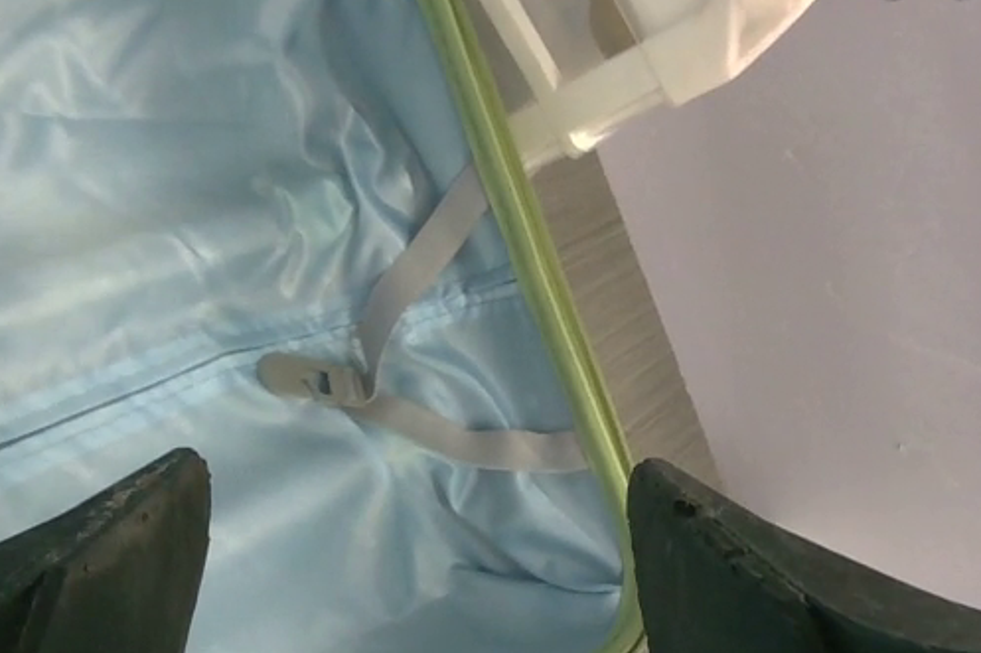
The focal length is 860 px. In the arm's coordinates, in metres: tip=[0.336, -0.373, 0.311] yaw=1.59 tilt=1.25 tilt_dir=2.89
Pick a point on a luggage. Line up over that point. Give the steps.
Luggage: pixel (101, 119)
Where the gripper would land: (9, 558)
Error right in the picture ≈ 0.013 m
Error up in the picture ≈ 0.213 m
Picture right, in the arm's axes = (cos(yaw), sin(yaw)) = (cos(1.59), sin(1.59)) = (-0.019, 1.000)
Picture up, in the arm's axes = (-sin(yaw), cos(yaw)) = (-1.000, -0.019)
Move = error right · picture right + error up · picture up = 0.013 · (-0.019, 1.000) + 0.213 · (-1.000, -0.019) = (-0.213, 0.009) m
Target = tip + move = (0.336, -0.373) + (-0.213, 0.009) = (0.123, -0.364) m
Distance to move = √((-0.213)² + 0.009²) = 0.213 m
Lined up before moving (within 0.02 m)? 0.213 ≥ 0.02, so no
